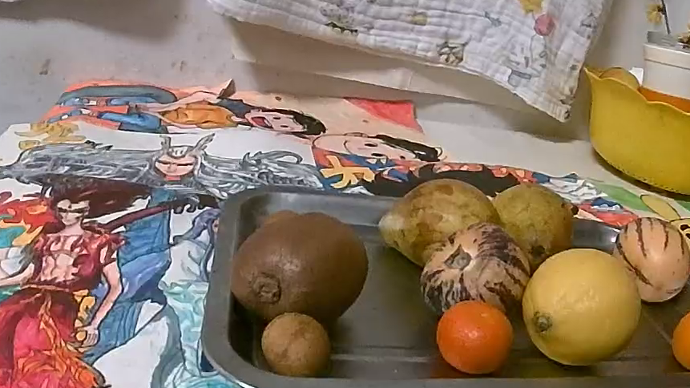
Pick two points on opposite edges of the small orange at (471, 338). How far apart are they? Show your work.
Real span ~ 3.4 cm
Opposite edges: (436, 338), (514, 338)
Apparent span = 514 - 436 = 78 px
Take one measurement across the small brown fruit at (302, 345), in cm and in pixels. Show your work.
Real span ~ 2.8 cm
Opposite edges: (260, 345), (331, 345)
Apparent span = 331 - 260 = 71 px
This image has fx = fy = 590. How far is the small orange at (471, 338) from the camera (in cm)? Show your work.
Depth = focal length * real span / apparent span = 590 * 3.4 / 78 = 25.7 cm
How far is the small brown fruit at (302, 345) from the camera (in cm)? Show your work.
Depth = focal length * real span / apparent span = 590 * 2.8 / 71 = 23.3 cm
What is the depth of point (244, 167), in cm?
43.3
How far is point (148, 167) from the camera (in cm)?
41.7
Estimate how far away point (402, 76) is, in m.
0.615
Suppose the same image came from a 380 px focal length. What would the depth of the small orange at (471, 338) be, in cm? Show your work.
Depth = focal length * real span / apparent span = 380 * 3.4 / 78 = 16.6 cm
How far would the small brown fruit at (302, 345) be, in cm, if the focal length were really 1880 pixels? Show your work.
Depth = focal length * real span / apparent span = 1880 * 2.8 / 71 = 74.1 cm
